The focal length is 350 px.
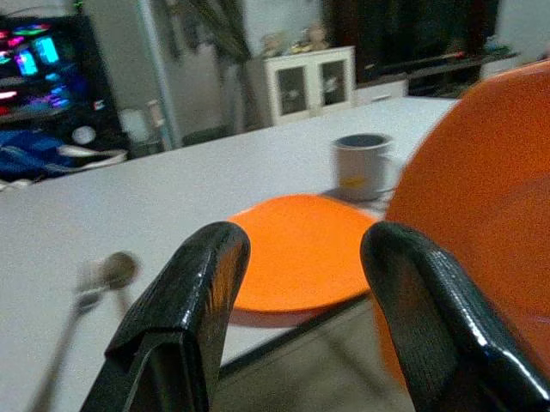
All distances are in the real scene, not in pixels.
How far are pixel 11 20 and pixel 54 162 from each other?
520 millimetres

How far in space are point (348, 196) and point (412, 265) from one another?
430 millimetres

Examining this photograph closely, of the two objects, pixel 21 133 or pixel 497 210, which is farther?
pixel 21 133

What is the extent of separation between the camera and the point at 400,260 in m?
0.082

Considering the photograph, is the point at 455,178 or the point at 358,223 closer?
the point at 455,178

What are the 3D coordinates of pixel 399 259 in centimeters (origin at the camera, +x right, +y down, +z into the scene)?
(2.8, 1.3, 8.2)

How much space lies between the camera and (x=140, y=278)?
362 mm

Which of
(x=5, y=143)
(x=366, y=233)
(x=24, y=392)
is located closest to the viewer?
(x=366, y=233)

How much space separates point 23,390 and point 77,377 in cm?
3.6

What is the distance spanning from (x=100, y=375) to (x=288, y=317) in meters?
0.251

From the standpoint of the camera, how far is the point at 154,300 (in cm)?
6.5

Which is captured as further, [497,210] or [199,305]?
[497,210]

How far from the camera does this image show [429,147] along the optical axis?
155 mm

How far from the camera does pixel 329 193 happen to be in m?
0.513

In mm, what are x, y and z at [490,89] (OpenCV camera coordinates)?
(93, -50, 153)

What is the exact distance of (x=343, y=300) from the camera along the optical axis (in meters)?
0.302

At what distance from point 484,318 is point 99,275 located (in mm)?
385

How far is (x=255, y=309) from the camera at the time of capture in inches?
11.91

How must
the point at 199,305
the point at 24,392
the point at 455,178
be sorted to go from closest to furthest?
1. the point at 199,305
2. the point at 455,178
3. the point at 24,392

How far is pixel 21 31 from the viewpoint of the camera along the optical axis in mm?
1064

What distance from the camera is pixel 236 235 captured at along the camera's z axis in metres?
0.099

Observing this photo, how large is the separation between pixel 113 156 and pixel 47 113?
278 mm

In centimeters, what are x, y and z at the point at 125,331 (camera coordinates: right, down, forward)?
(-2.8, 2.3, 6.2)
